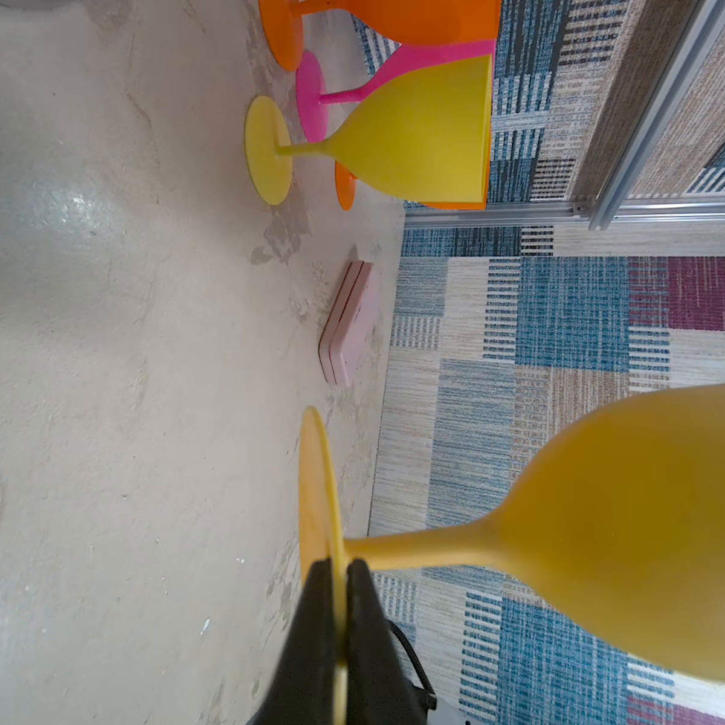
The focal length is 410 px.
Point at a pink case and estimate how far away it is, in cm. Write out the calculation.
Position in the image: (355, 310)
Opposite edges: (329, 383), (371, 263)
Size in pixels = √((371 − 329)² + (383 − 263)²) = 127 px
Physical size ≈ 16.1 cm
Distance from the camera = focal length × physical size ÷ size in pixels = 410 × 16.1 ÷ 127 = 52.0 cm
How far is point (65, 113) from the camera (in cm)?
17.3
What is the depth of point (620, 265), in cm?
77.6
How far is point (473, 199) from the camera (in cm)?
27.4
